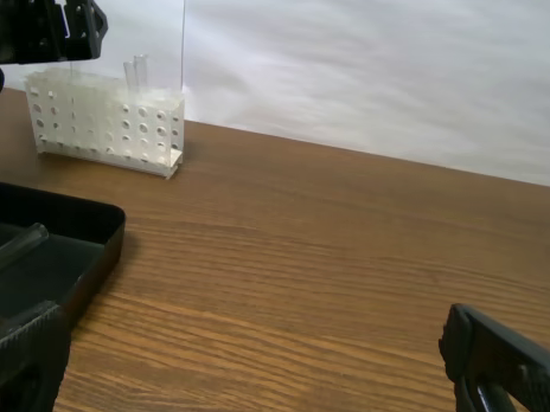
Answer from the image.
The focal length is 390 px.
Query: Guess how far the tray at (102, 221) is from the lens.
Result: About 343 mm.
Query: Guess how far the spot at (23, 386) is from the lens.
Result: About 83 mm.
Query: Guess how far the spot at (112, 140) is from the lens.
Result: About 465 mm.
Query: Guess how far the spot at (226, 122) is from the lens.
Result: About 627 mm.
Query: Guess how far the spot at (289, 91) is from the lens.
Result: About 596 mm.
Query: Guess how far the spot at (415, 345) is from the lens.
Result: About 325 mm.
